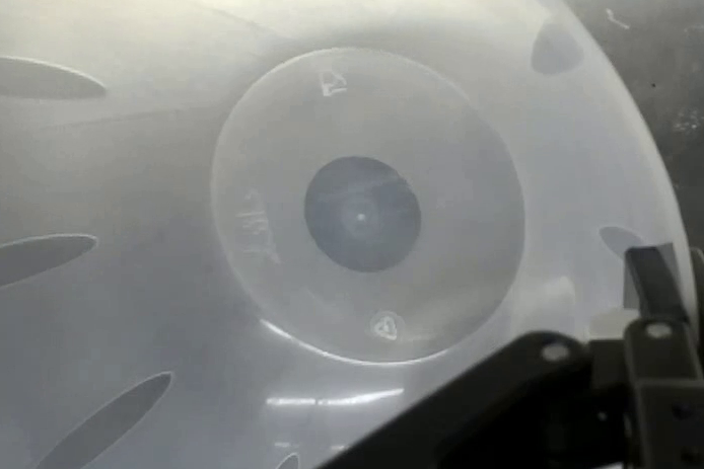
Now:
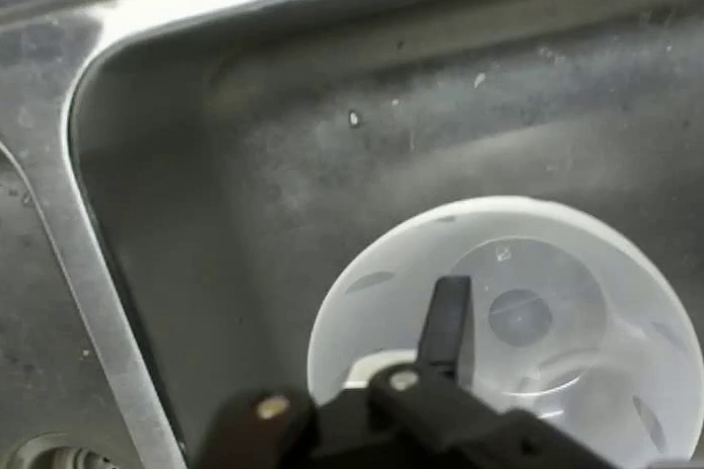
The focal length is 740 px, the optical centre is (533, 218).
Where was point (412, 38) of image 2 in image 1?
out of view
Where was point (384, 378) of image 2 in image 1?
on the gripper
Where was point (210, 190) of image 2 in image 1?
out of view
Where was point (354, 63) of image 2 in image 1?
out of view
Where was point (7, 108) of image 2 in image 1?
out of view
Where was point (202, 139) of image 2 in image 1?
out of view
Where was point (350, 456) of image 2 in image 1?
on the gripper
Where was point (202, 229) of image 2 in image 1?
out of view
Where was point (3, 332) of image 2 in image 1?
out of view
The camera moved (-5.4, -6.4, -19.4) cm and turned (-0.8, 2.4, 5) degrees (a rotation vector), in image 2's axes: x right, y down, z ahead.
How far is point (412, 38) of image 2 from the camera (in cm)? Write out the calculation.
Same point in image 1: out of view, so can't triangulate
Estimated depth ≈ 40.8 cm
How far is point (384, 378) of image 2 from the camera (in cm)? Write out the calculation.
Same point in image 1: it moves with the camera, so can't triangulate
Estimated depth ≈ 11.4 cm
